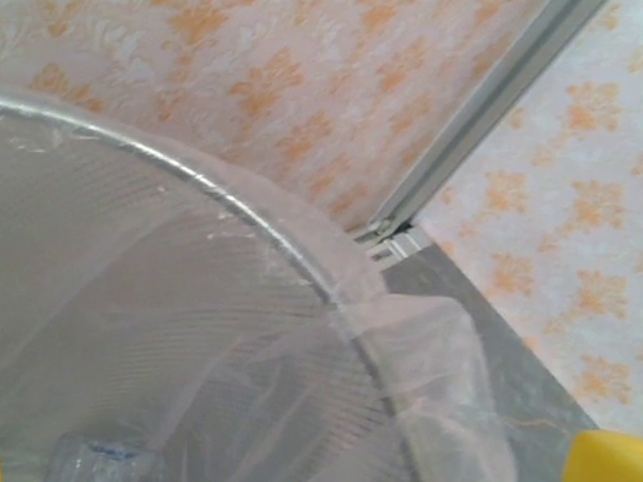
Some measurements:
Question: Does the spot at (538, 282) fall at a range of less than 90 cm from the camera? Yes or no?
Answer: yes

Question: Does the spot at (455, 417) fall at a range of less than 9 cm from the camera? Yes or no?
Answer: no

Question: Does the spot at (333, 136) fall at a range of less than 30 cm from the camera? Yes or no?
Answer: no

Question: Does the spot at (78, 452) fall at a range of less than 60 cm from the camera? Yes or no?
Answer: yes

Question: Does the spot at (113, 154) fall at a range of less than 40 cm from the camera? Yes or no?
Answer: yes

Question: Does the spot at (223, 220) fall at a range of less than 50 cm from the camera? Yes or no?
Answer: yes

